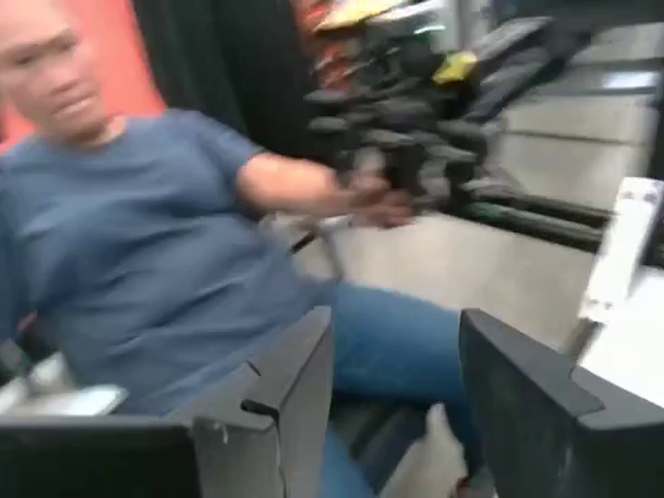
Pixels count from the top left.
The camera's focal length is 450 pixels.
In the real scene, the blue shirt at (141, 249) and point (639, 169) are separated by 605 millimeters, point to point.
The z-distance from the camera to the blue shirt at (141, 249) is 614 millimeters.
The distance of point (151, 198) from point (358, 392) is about 450 millimeters.
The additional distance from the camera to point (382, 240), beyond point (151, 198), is 1442 millimeters.
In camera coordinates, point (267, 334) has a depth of 664 millimeters.
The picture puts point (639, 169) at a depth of 441 millimeters.
